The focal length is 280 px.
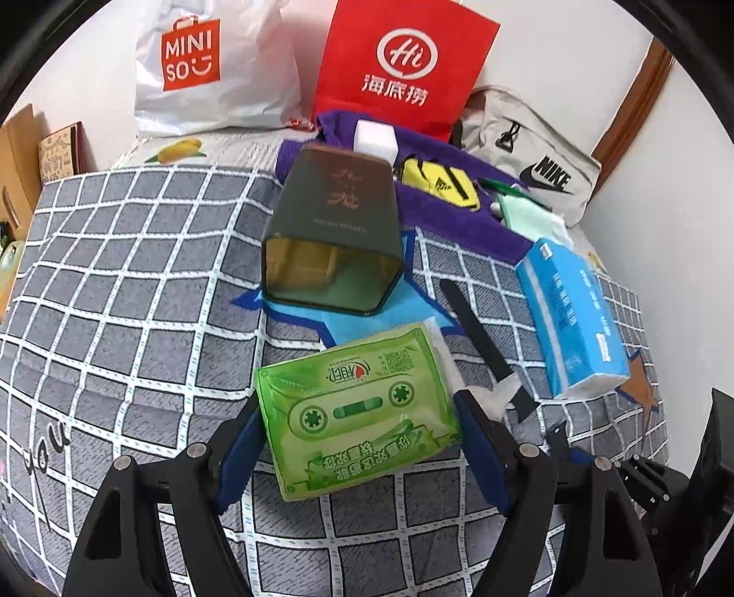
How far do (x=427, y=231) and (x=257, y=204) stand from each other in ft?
0.530

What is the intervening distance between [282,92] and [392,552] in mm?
483

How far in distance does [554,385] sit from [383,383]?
195 millimetres

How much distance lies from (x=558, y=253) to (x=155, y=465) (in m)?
0.333

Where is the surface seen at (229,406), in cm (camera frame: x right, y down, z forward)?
(-7.1, 4.7, 13.4)

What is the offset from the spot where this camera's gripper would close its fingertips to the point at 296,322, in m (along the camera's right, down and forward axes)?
(-0.043, -0.033, 0.049)

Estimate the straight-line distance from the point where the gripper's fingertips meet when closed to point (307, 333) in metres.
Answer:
0.064

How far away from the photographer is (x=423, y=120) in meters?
0.350

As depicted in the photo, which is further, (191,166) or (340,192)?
(191,166)

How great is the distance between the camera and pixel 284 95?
0.942 feet

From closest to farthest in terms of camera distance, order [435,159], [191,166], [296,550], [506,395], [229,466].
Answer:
[229,466] → [296,550] → [506,395] → [191,166] → [435,159]

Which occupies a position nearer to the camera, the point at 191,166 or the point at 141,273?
the point at 141,273

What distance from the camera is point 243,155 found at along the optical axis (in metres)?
0.270

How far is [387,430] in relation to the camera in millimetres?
95

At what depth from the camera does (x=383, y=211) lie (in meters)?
0.166

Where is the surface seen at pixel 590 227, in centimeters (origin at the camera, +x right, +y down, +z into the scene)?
(64.1, -25.9, 56.8)

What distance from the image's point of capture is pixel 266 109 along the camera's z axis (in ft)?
0.931

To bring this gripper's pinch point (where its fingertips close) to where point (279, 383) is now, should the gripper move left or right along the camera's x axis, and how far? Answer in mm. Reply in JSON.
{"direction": "left", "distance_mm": 30}

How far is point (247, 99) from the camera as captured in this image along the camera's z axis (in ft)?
0.834

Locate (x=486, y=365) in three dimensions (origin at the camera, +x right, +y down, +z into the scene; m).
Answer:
(0.097, 0.036, 0.202)

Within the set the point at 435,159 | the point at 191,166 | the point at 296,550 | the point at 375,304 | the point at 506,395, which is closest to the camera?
the point at 296,550

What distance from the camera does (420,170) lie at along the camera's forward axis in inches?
10.96

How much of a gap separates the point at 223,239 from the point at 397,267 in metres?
0.130

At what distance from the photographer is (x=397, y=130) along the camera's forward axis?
35.1 centimetres

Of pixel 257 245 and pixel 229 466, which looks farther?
pixel 257 245

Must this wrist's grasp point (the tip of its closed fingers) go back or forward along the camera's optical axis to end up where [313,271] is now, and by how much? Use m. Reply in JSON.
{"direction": "forward", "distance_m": 0.029}

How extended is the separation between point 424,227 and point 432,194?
0.114 feet
